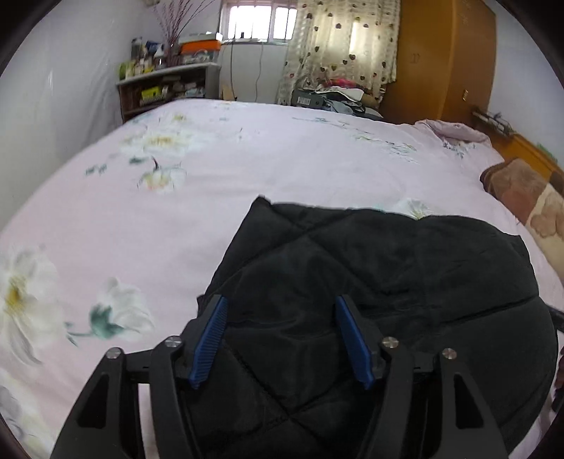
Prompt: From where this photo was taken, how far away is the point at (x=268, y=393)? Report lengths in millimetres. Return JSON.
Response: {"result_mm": 94}

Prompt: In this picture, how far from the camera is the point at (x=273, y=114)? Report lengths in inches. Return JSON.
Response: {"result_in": 26.9}

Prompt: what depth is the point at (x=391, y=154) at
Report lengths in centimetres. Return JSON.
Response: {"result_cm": 53.6}

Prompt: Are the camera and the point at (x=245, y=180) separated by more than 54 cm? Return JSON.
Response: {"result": false}

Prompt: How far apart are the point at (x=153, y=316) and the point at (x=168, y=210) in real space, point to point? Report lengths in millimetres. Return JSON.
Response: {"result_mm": 135}

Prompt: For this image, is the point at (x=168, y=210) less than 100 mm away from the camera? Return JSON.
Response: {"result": false}

